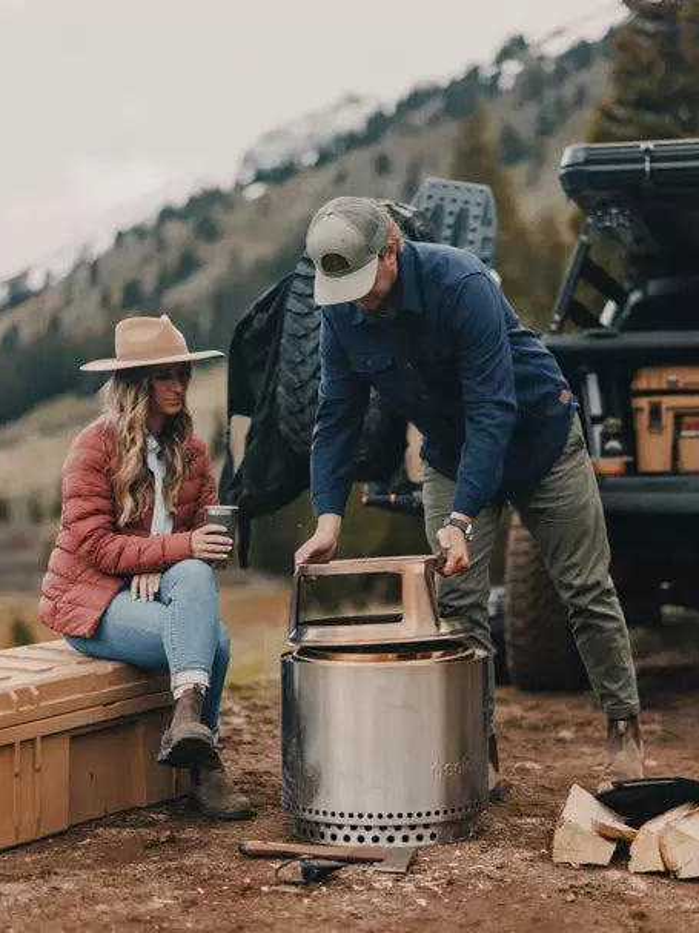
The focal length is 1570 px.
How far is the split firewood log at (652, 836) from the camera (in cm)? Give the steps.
Edges: (684, 803), (651, 873)
Real size ≈ 19.4 cm
Size in the image = √((684 - 651)² + (873 - 803)²) = 77 px
Distance = focal length · real size / size in the image = 1570 · 19.4 / 77 = 395.6 cm
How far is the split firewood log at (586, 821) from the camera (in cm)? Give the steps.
Edges: (594, 796), (555, 864)
Real size ≈ 20.0 cm
Size in the image = √((594 - 555)² + (864 - 796)²) = 78 px
Distance = focal length · real size / size in the image = 1570 · 20.0 / 78 = 402.6 cm
